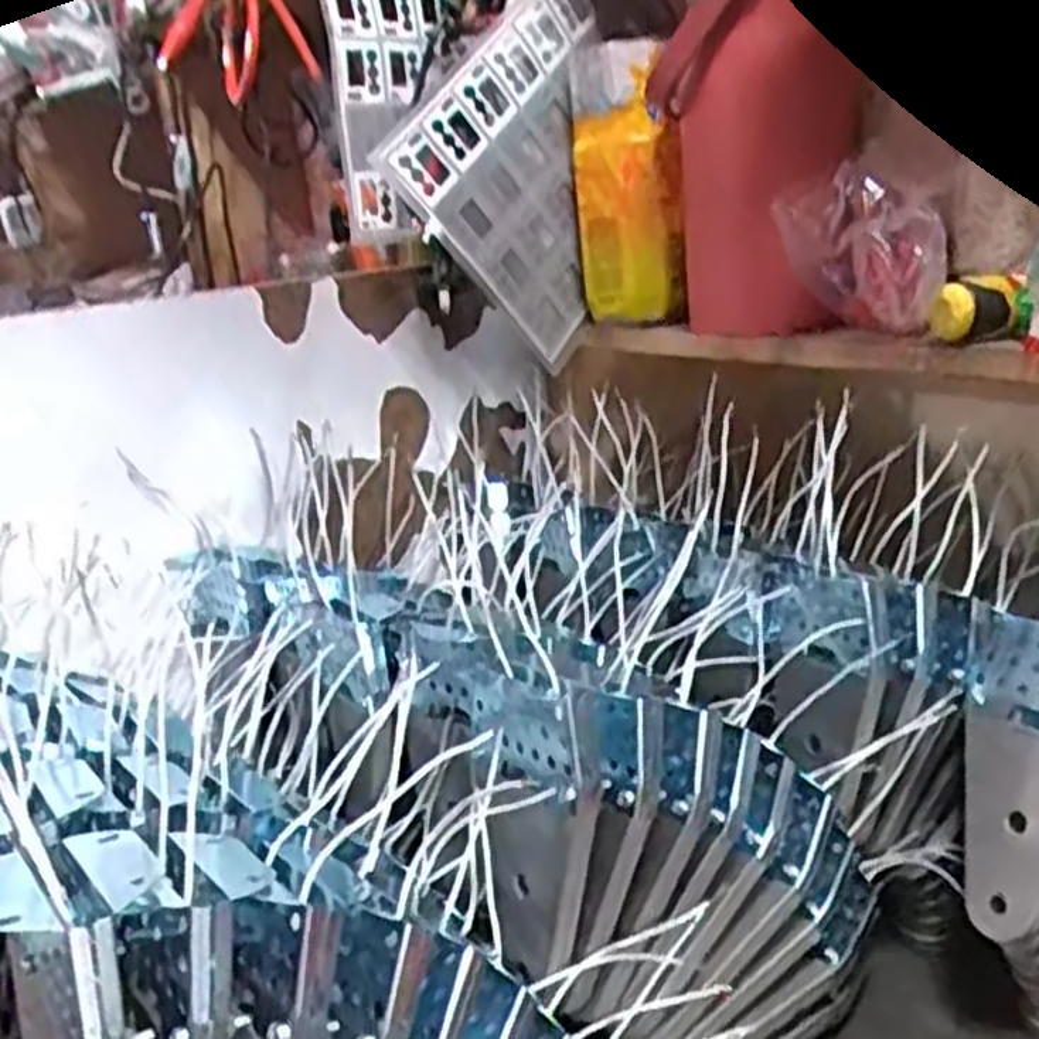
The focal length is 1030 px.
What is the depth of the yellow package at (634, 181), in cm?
64.2
